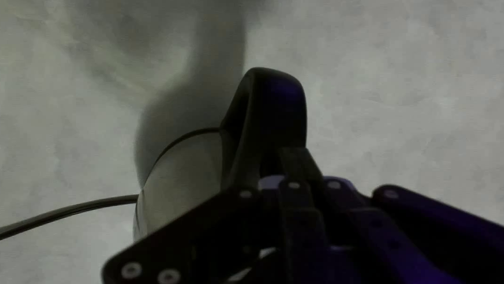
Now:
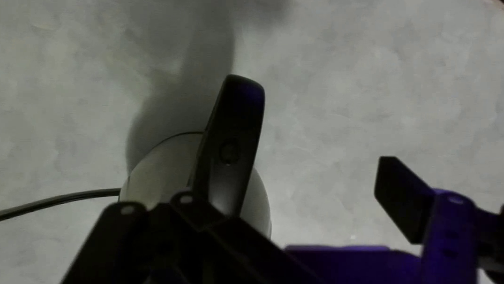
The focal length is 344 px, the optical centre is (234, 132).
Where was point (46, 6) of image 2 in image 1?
out of view
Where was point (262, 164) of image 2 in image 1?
hidden
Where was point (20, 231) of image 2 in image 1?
[24, 249]
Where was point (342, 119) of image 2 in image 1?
[373, 105]
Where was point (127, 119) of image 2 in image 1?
[133, 118]
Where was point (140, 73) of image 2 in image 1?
[144, 66]
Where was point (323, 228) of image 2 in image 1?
hidden
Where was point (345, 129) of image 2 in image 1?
[377, 115]
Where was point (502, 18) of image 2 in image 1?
out of view
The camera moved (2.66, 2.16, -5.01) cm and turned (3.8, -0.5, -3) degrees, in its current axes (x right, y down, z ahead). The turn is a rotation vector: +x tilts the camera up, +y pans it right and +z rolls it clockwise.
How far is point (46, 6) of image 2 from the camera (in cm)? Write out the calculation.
Same point in image 1: out of view, so can't triangulate
Estimated depth ≈ 43.0 cm
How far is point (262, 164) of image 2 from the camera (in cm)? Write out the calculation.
Same point in image 1: hidden, so can't triangulate
Estimated depth ≈ 46.9 cm
